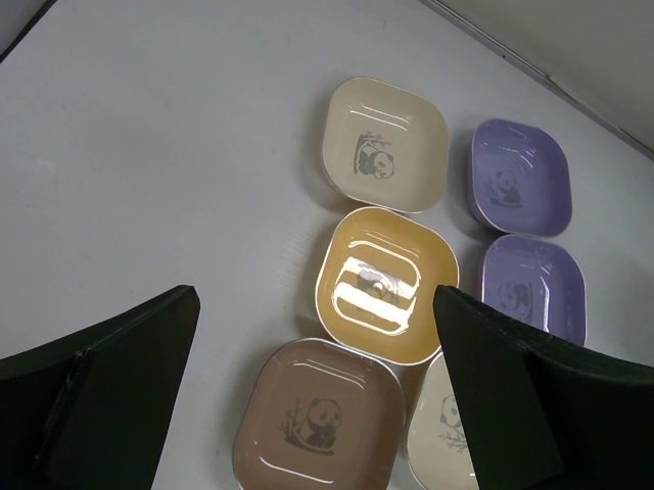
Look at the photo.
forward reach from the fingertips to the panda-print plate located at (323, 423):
3 cm
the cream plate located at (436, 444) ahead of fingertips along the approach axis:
2 cm
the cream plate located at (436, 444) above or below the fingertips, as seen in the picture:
below
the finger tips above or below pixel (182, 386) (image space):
above
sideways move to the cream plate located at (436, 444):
12 cm to the right
